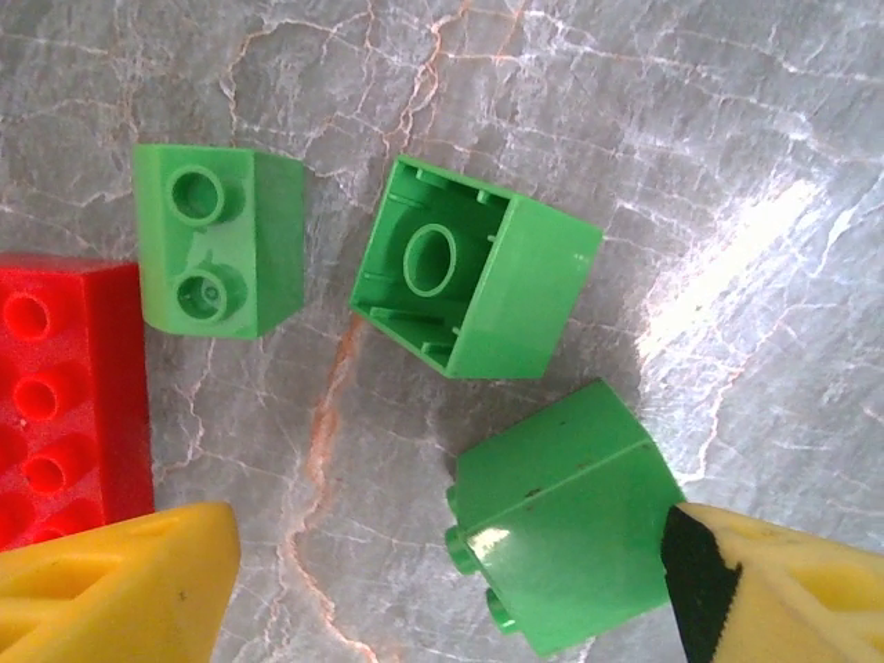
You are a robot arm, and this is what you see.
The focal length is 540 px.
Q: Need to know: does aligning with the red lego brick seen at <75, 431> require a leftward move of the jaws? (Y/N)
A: Y
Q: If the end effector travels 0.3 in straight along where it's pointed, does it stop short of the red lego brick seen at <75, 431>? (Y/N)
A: Y
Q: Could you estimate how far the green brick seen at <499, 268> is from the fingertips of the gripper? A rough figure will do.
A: 5 cm
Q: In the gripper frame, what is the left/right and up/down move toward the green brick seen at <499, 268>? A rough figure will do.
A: 1 cm to the right, then 4 cm up
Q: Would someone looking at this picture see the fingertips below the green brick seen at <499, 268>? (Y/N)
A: Y
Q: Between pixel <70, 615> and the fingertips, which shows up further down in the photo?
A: pixel <70, 615>
